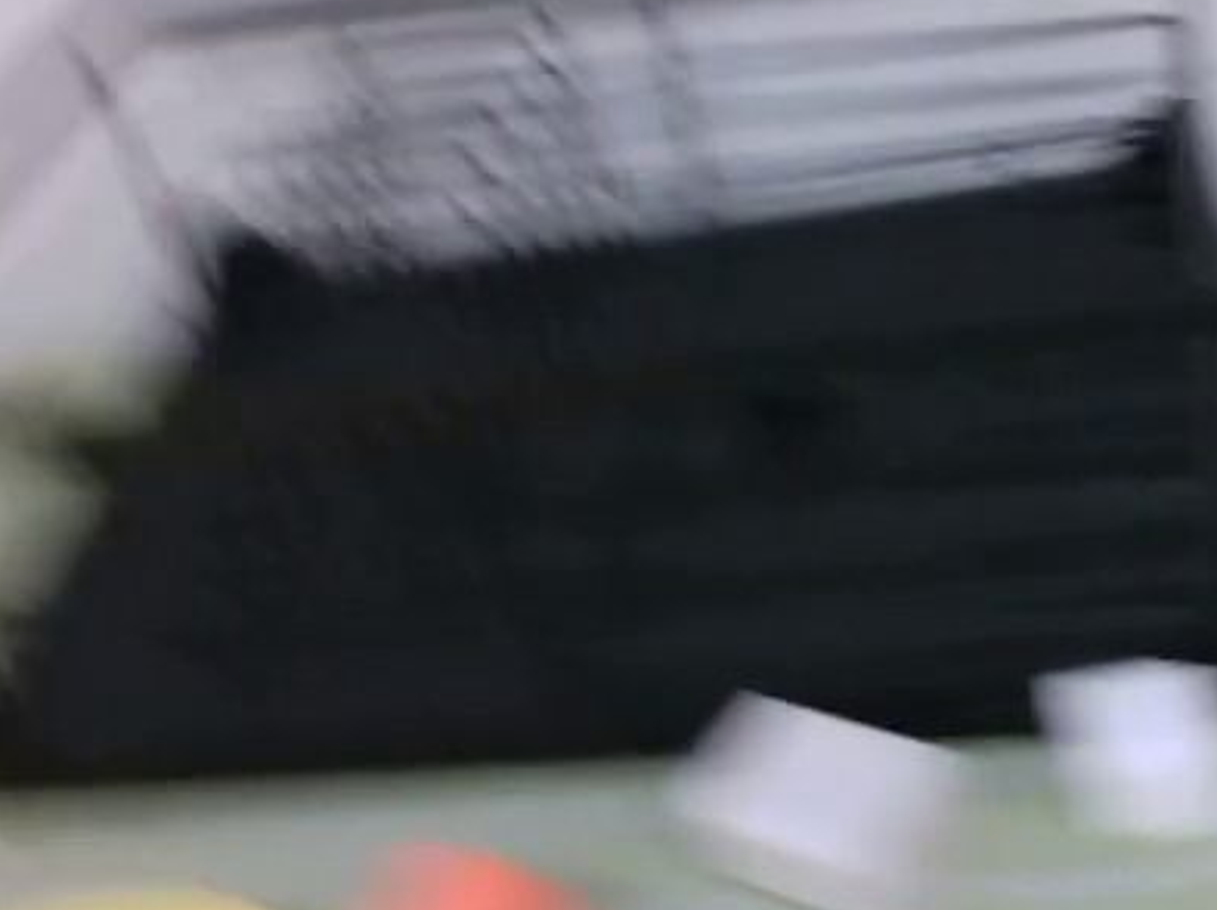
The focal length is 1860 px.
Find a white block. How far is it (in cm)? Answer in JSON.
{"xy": [809, 806], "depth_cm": 48.8}
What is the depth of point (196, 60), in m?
0.753
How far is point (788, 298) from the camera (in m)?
0.700
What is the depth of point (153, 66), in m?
0.756
